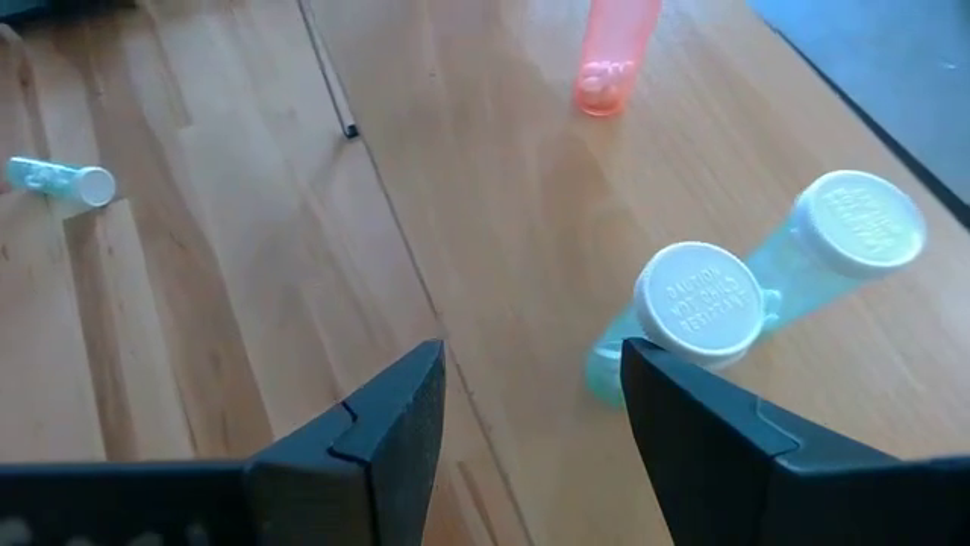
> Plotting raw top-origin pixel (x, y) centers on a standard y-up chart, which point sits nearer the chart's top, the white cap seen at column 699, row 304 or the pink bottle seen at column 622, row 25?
the white cap
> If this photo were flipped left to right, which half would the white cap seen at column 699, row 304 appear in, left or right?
left
